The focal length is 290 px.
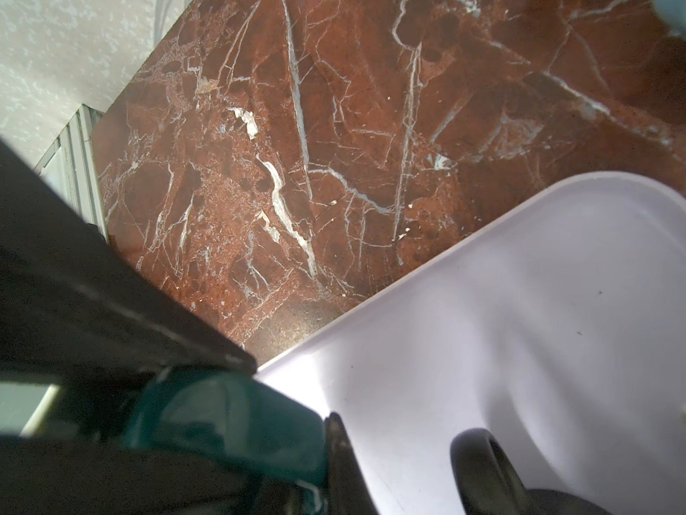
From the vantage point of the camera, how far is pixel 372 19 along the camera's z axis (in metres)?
0.245

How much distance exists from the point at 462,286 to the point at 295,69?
0.230m

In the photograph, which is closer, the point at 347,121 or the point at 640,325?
the point at 640,325

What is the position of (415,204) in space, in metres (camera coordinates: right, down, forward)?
(0.048, -0.034, 0.207)

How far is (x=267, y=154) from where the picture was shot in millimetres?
263

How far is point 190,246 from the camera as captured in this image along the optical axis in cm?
28.0

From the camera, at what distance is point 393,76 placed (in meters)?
0.229

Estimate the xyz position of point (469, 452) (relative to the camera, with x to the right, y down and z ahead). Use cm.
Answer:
(4.9, 7.2, 12.0)

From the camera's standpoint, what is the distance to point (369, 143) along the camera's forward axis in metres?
0.227

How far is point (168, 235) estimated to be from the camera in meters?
0.295

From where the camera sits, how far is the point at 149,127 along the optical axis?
13.44 inches

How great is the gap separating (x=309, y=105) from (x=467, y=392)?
0.235m

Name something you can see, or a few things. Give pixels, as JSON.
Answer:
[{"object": "teal handle", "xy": [221, 410]}]

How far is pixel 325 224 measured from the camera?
229mm

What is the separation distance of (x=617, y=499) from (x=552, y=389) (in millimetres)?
46

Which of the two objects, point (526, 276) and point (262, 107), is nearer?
point (526, 276)

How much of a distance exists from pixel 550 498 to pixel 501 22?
0.853ft

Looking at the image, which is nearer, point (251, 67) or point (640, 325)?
point (640, 325)
